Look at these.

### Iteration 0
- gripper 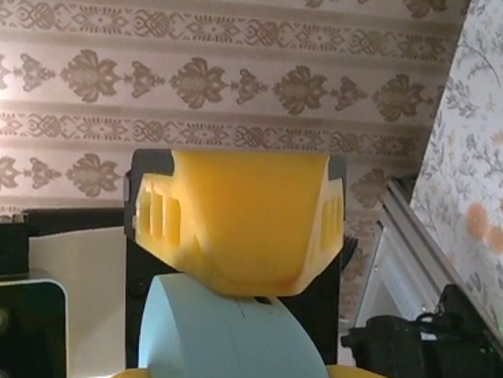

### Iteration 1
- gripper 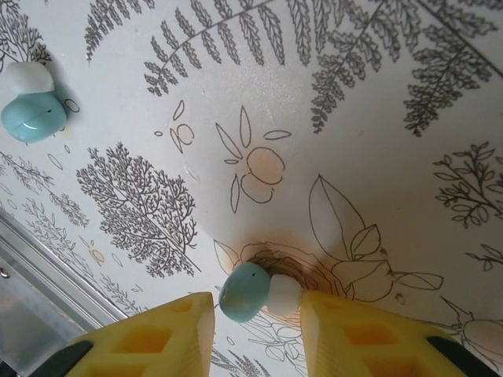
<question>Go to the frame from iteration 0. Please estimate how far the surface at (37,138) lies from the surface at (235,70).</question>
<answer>It's about 27.6 centimeters.</answer>
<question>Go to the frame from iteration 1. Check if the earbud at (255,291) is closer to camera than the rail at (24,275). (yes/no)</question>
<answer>yes</answer>
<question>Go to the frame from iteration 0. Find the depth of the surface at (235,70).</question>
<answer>68.4 centimeters, roughly.</answer>
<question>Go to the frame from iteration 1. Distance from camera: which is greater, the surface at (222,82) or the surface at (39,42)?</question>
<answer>The surface at (39,42) is farther.</answer>
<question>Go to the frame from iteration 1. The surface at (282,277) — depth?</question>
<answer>I'd estimate 9.4 centimeters.</answer>
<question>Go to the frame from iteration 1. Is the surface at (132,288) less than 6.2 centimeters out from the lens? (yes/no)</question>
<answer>no</answer>
